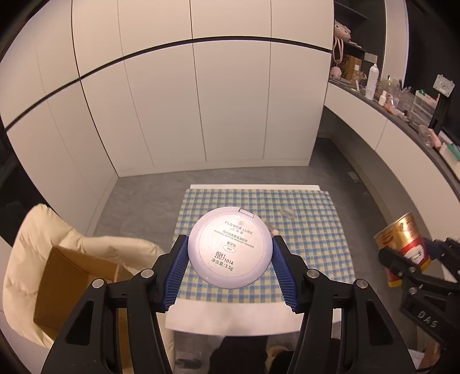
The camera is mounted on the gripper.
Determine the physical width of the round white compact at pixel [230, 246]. 5.6 centimetres
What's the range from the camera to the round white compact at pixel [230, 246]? 10.8 centimetres
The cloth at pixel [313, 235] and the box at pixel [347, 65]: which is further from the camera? the box
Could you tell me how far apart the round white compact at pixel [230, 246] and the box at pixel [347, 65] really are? 183.7 centimetres
